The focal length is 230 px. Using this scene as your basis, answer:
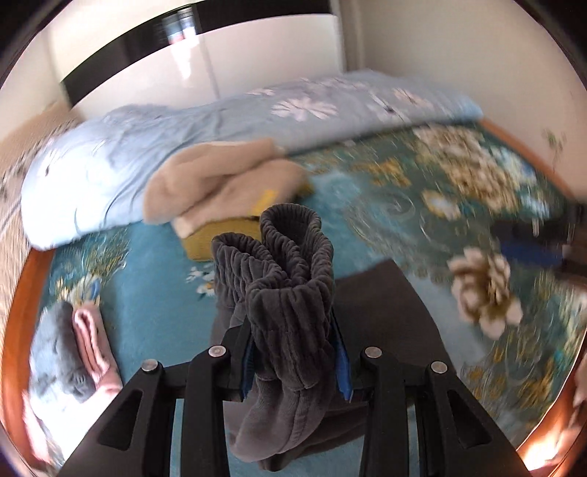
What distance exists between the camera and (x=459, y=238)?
325mm

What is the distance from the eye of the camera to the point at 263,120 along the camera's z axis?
2.013 ft

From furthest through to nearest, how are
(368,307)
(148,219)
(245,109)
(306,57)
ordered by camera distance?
(306,57) > (245,109) > (148,219) > (368,307)

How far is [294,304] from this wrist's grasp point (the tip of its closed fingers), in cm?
4.6

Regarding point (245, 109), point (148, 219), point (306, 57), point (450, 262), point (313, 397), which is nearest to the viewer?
point (313, 397)

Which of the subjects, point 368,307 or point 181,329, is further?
point 181,329

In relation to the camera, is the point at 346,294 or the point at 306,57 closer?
the point at 346,294

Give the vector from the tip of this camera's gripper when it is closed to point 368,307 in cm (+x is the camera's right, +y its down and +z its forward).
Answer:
(8.9, 3.0, 11.7)

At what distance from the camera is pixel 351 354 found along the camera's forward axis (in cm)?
7.7

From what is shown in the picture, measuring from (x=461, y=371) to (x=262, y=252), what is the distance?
0.297 metres

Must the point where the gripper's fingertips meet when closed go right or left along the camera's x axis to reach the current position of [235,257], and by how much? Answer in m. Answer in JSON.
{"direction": "left", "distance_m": 0.032}

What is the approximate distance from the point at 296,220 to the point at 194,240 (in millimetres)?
286

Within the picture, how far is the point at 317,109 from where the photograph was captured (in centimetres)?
60.7

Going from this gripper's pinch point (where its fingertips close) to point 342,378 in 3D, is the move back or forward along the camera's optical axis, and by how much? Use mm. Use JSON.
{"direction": "back", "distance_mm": 58}

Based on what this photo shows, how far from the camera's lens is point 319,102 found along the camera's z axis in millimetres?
641

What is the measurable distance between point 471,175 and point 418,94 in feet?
1.626

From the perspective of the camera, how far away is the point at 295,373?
0.088m

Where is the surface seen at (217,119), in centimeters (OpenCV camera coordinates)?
(-26.9, -47.7, 67.9)

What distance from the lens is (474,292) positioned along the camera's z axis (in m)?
0.261

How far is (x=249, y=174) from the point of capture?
385 millimetres

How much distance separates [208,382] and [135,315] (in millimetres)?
396

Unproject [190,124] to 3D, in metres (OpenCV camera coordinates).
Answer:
(-0.360, -0.450, 0.651)

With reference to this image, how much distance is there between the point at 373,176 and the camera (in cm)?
46.0

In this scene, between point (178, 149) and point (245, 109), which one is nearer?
point (178, 149)

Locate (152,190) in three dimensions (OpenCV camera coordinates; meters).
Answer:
(-0.288, -0.126, 0.389)

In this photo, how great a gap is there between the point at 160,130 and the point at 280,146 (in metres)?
0.456

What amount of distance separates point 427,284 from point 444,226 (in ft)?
0.444
